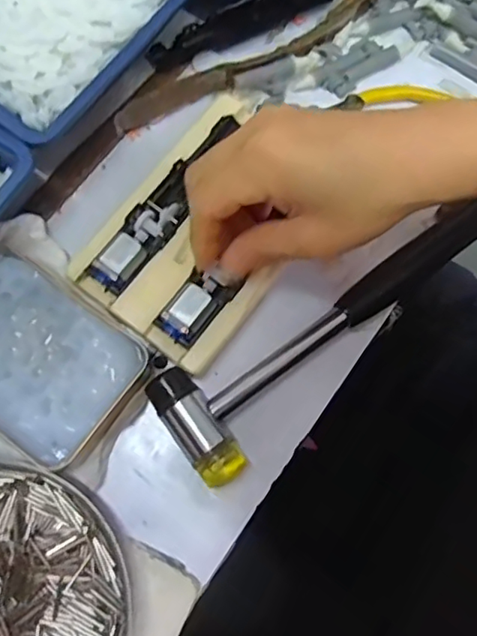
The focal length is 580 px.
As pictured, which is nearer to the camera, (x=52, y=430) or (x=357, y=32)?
(x=52, y=430)

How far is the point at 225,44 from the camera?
13.91 inches

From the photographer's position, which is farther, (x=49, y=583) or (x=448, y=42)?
(x=448, y=42)

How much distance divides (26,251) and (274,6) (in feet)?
0.70

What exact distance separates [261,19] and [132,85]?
0.301 feet

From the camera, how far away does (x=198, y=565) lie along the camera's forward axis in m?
0.29

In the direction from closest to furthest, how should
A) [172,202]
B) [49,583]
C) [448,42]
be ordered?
[49,583] < [172,202] < [448,42]

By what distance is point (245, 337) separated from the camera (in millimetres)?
316

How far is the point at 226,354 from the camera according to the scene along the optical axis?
0.31 metres

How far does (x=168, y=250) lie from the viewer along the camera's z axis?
303 mm

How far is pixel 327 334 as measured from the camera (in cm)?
30.9

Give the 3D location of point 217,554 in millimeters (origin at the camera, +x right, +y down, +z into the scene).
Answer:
(-11, 115, 291)

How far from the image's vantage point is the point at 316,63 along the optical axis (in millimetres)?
346

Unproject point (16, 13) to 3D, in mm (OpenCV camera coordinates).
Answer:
(-110, -152, 277)

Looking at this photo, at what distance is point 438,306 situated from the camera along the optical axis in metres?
0.42

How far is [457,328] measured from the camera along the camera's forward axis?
40.9 cm

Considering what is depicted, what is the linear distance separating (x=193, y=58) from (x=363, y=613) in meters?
0.37

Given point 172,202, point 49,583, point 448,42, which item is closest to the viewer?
point 49,583

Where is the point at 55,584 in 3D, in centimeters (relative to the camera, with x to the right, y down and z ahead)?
(-8.5, 12.2, 27.3)

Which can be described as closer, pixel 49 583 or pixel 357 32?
pixel 49 583

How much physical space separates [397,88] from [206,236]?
16.6 cm

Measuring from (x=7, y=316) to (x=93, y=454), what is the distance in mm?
86
